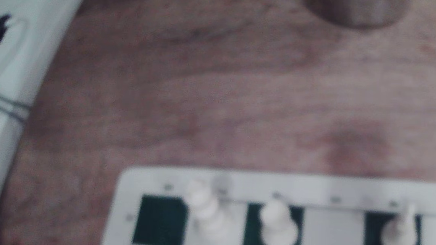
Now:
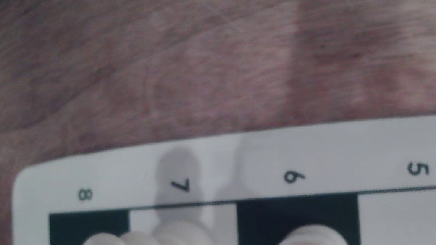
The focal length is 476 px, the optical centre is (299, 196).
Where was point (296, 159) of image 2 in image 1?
[280, 187]
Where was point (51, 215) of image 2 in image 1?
[144, 194]
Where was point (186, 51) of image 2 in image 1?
[235, 131]
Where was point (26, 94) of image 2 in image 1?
[138, 130]
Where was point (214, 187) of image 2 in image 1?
[239, 194]
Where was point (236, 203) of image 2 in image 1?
[248, 204]
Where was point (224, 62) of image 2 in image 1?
[253, 140]
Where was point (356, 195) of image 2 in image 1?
[304, 208]
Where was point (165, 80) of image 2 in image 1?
[223, 142]
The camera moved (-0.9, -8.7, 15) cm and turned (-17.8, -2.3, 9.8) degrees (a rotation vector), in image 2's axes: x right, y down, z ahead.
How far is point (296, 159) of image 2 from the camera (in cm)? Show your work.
Match in image 1: (280, 187)
Lens distortion: small
Without the rotation = (280, 187) rotated by (17.8, 2.3, -9.8) degrees = (284, 36)
Shift in y = 36 - 159 = -123 px
Pixels from centre = 36 - 196 = -160 px
Depth = (focal length × move down - pixels from centre × move ahead) / shift = (476 × (-8.7) - (-160) × 15) / (-123) = (-4141.2 - (-2400)) / (-123) = -1741.2 / (-123) = 14.2 cm
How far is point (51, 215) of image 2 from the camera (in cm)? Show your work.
Match in image 1: (144, 194)
Lens distortion: too large to triangulate
Estimated depth ≈ 15.5 cm
